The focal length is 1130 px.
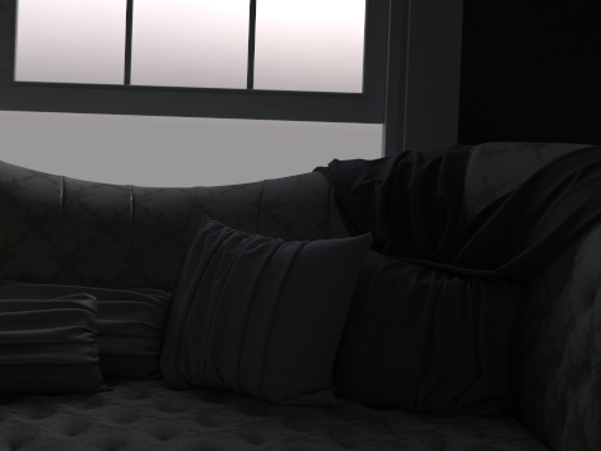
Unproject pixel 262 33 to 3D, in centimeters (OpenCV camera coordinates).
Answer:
(-13, -67, 389)

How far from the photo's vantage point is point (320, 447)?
2517 millimetres

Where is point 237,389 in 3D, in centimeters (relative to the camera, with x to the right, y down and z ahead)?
(-16, 42, 292)

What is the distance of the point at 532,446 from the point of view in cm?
266

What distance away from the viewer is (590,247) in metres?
2.69

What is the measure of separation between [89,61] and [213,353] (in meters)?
1.39

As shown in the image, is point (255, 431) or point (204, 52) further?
point (204, 52)

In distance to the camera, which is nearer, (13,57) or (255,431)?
(255,431)

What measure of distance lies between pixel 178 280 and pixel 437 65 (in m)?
1.21

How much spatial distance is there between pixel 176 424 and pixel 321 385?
448 millimetres

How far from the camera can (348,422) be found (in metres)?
2.72

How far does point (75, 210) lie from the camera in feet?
10.8

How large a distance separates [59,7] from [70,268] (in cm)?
109

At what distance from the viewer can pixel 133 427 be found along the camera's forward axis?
2586 mm

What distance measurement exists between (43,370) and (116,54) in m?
1.43

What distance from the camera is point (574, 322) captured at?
2645mm

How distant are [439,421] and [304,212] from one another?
768 millimetres

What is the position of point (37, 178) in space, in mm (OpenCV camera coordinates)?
(-795, -140, 3372)

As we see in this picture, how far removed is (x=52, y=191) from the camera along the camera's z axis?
10.9ft

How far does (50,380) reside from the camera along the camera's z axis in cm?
282
